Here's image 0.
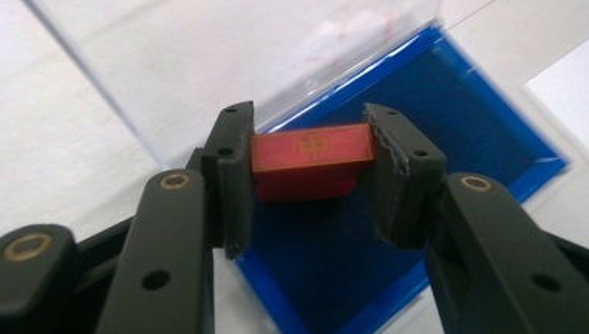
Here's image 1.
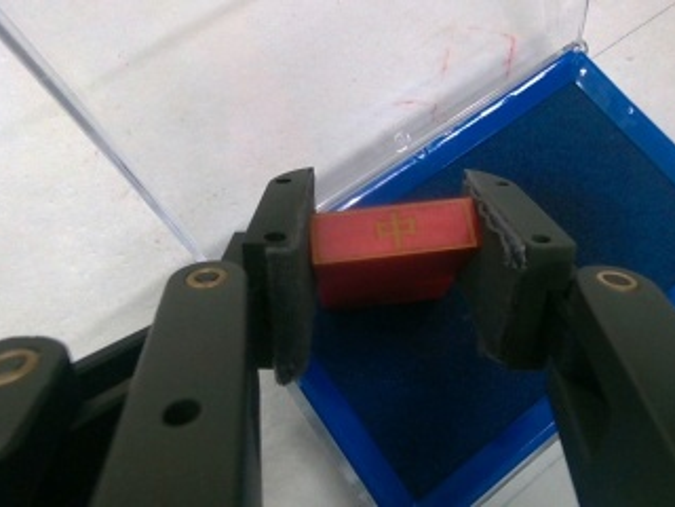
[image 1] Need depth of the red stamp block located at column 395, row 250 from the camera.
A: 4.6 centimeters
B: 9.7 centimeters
B: 9.7 centimeters

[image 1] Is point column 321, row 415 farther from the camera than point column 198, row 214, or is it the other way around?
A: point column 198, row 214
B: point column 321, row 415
A: point column 198, row 214

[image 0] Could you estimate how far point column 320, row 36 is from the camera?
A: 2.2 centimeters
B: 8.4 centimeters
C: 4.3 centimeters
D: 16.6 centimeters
D: 16.6 centimeters

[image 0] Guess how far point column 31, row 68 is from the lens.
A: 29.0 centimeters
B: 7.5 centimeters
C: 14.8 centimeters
C: 14.8 centimeters

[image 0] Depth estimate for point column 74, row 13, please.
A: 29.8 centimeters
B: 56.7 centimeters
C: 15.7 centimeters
C: 15.7 centimeters

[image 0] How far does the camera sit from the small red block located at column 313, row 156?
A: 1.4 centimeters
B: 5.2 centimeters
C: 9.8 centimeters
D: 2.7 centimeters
C: 9.8 centimeters

